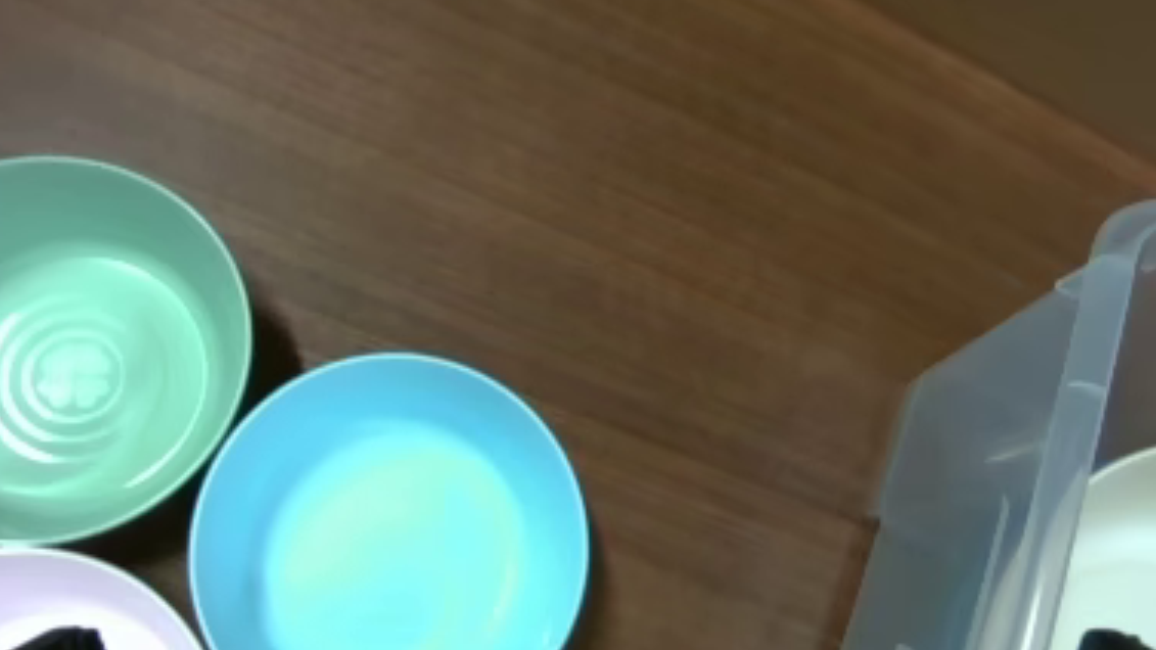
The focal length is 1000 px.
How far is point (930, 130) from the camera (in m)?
0.461
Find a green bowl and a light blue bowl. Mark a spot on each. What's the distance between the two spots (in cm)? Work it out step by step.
Green bowl: pixel (29, 341), depth: about 33.7 cm
Light blue bowl: pixel (390, 541), depth: about 34.7 cm
Gap across the image: about 14.0 cm
Depth gap = 34.7 - 33.7 = 1.0 cm
Straight-line distance = sqrt(gap across the image^2 + depth gap^2) = sqrt(14.0^2 + 1.0^2) = 14.0 cm
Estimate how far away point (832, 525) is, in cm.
39.2
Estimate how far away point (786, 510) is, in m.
0.390
